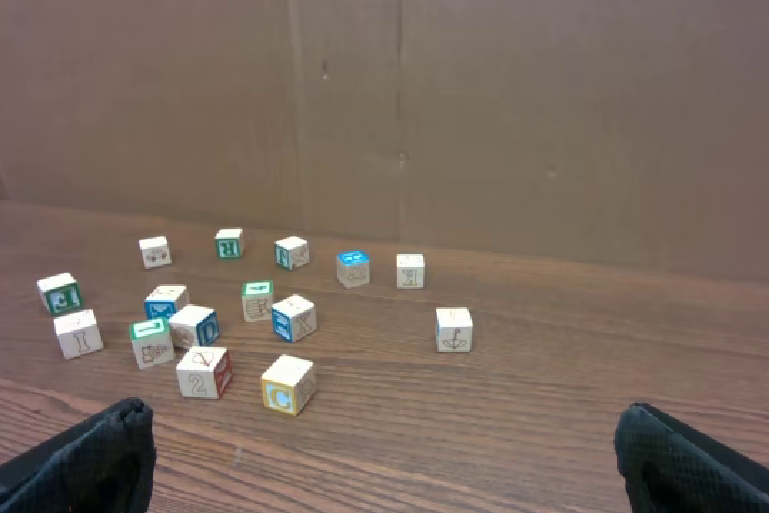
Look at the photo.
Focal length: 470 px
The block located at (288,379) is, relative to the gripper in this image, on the left.
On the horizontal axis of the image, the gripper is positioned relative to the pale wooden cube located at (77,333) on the right.
